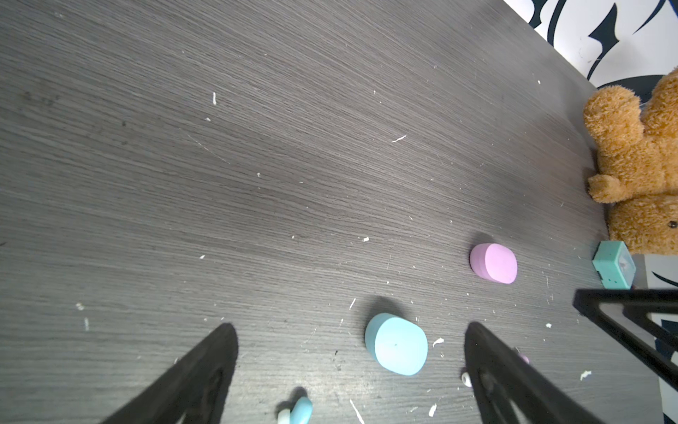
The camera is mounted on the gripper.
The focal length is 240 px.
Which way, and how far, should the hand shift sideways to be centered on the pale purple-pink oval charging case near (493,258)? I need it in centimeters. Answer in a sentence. The side-to-side move that centers the gripper on the pale purple-pink oval charging case is 17.0 cm to the right.
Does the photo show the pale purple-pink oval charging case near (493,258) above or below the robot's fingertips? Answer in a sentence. The pale purple-pink oval charging case near (493,258) appears above the robot's fingertips in the photo.
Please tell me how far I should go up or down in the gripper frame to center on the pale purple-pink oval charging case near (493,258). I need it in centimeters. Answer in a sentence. The gripper's vertical error to the pale purple-pink oval charging case near (493,258), expressed in its own frame, is 8.8 cm down.
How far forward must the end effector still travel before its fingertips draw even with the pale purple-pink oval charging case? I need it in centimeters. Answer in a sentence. Counting only the direction the gripper points, the pale purple-pink oval charging case is ahead of the jaw tips by 15.5 cm.
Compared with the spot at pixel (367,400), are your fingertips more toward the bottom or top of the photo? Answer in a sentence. The fingertips are closer to the top edge than the spot at pixel (367,400).
